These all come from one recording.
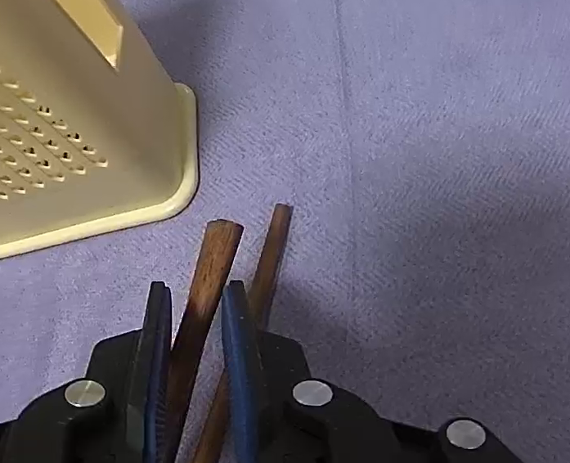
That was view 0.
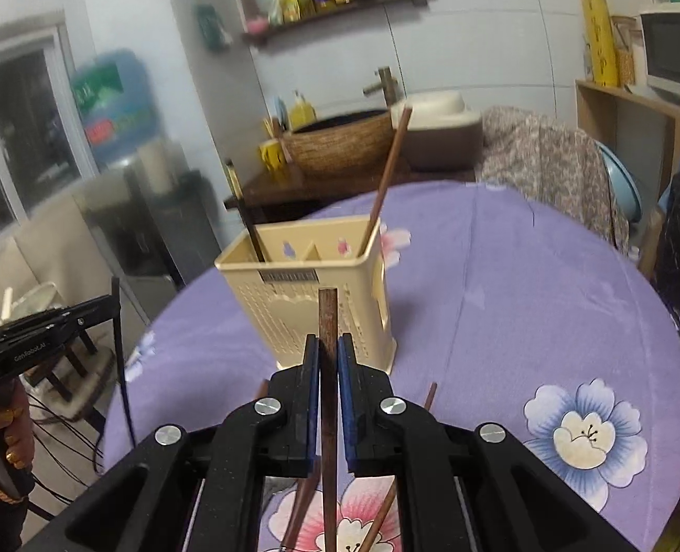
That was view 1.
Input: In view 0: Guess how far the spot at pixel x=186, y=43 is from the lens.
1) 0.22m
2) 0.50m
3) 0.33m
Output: 1) 0.22m
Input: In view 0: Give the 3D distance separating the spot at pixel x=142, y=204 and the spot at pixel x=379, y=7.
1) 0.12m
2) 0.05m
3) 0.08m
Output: 1) 0.12m
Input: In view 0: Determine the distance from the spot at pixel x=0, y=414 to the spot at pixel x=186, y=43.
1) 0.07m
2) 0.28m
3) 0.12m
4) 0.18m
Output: 4) 0.18m
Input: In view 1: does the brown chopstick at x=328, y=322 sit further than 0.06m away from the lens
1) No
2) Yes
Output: 2) Yes
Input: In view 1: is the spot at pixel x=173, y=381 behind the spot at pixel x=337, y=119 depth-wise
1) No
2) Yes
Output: 1) No
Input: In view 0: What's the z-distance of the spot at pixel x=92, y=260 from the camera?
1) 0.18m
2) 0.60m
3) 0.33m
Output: 1) 0.18m
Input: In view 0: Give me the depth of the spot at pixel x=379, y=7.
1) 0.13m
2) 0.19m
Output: 2) 0.19m
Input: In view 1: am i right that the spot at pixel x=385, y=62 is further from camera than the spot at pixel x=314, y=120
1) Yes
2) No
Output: 2) No
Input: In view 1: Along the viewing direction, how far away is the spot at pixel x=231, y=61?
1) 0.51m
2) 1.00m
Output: 2) 1.00m
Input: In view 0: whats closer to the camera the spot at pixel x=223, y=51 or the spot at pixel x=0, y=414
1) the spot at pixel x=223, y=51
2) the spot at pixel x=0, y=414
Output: 2) the spot at pixel x=0, y=414
